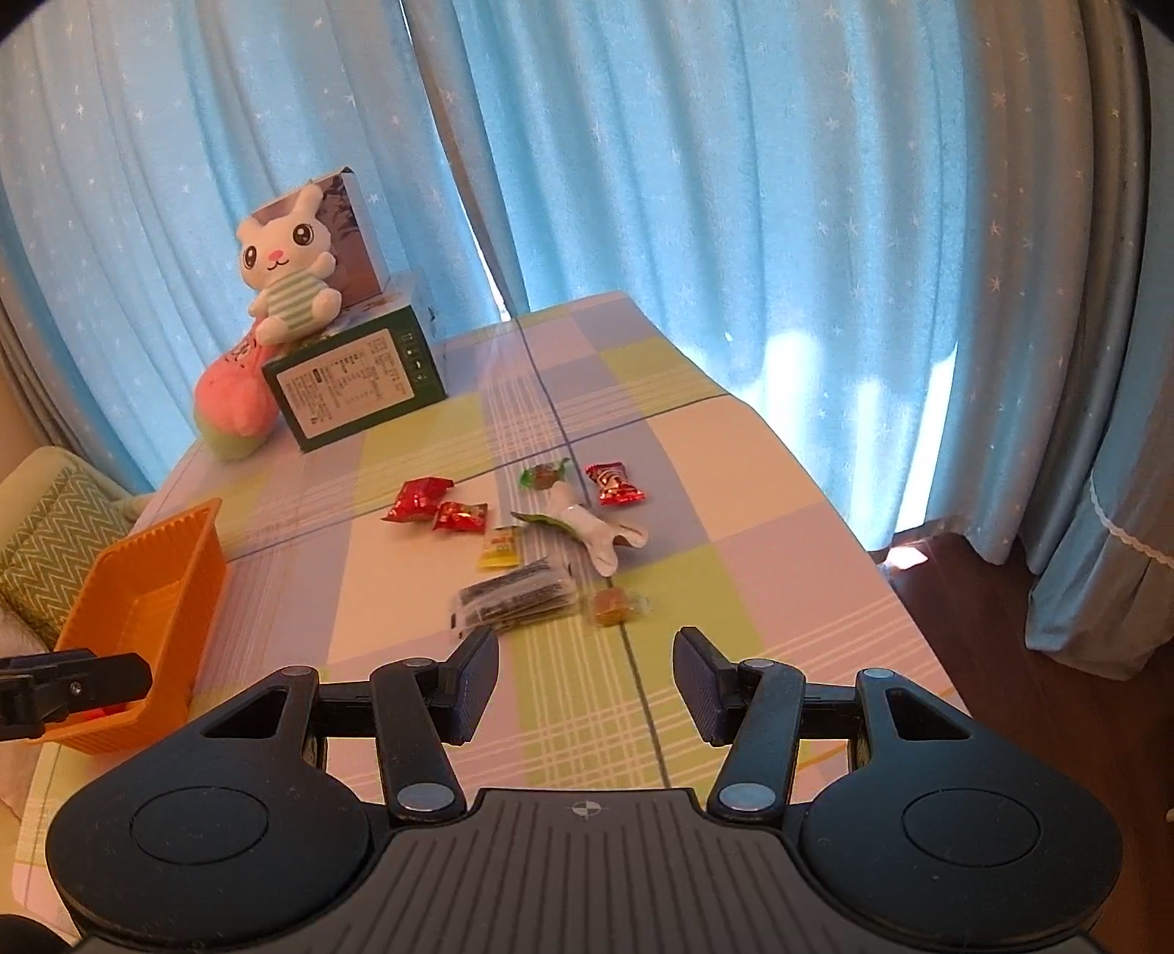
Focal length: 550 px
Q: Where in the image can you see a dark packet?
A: (x=514, y=590)
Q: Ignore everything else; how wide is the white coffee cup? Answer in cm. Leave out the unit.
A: White coffee cup not found.
